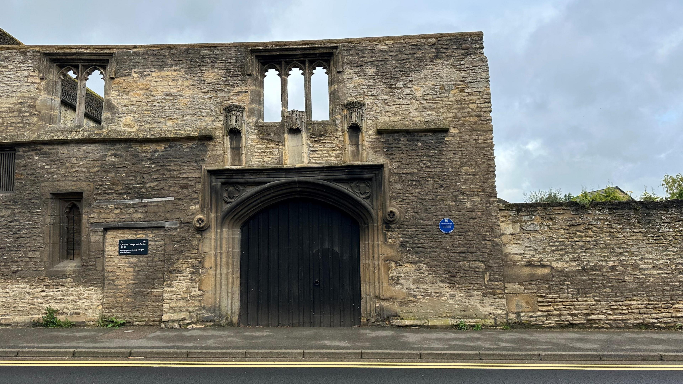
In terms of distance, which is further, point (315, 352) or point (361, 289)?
point (361, 289)

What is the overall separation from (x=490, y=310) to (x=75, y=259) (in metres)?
8.35

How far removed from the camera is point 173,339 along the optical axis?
736 cm

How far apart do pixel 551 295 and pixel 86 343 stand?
8.23 m

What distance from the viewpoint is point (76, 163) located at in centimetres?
909

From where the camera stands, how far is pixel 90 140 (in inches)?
356

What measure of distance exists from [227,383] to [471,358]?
135 inches

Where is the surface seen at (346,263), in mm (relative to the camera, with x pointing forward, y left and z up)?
(8883, -97, -1416)

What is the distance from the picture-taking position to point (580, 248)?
8.65 metres

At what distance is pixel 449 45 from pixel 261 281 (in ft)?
20.1

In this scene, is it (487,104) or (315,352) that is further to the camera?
(487,104)

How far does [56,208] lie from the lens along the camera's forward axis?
9086 millimetres

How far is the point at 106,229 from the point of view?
29.2 ft

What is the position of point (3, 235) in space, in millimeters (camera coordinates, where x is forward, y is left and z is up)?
(8977, 6809, -876)

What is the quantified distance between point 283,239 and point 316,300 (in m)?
1.38

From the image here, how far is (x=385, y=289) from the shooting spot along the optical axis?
8.56 meters

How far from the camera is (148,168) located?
29.6ft

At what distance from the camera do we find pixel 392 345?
22.6ft

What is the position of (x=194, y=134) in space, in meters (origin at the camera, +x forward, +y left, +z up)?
(8.96, 2.95, 1.16)

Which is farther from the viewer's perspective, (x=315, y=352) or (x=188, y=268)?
(x=188, y=268)

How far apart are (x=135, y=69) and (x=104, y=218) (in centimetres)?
316
